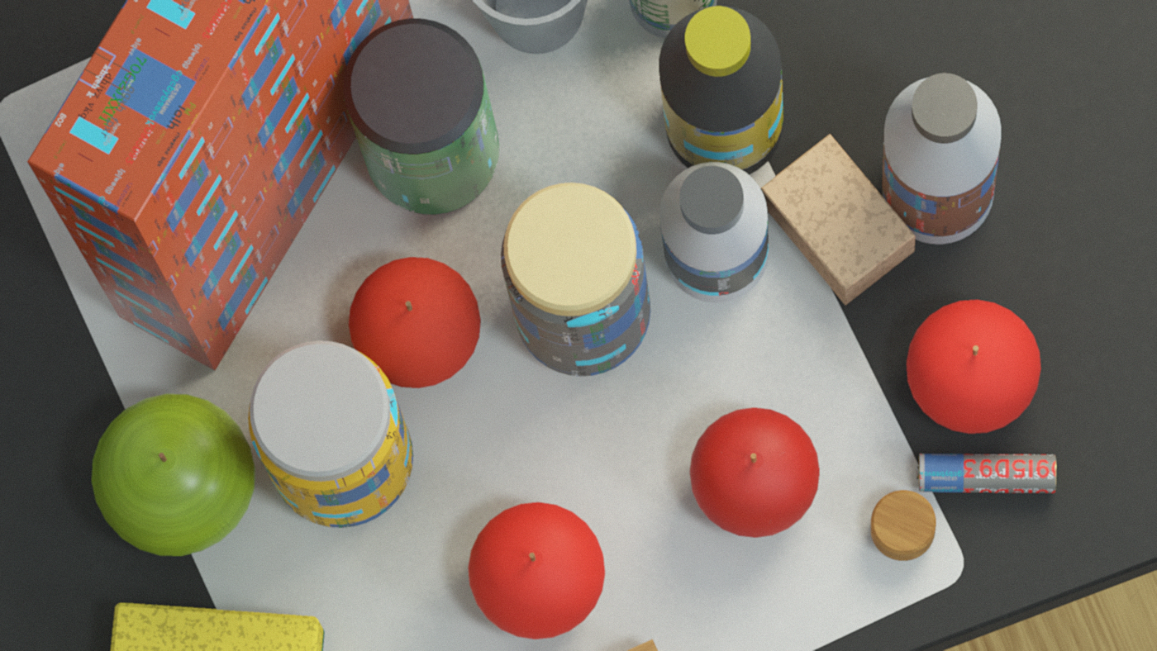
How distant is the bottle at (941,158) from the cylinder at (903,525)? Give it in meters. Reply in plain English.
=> The cylinder at (903,525) and the bottle at (941,158) are 0.19 m apart.
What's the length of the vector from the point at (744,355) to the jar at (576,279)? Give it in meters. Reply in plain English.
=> As the crow flies, the point at (744,355) to the jar at (576,279) is 0.15 m.
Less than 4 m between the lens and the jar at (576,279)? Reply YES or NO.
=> YES
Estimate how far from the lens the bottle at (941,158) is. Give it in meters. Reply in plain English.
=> Along the camera's viewing axis, the bottle at (941,158) is 2.36 m out.
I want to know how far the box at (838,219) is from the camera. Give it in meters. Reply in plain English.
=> The box at (838,219) has a depth from the camera of 2.45 m.
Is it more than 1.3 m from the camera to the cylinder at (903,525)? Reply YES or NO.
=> YES
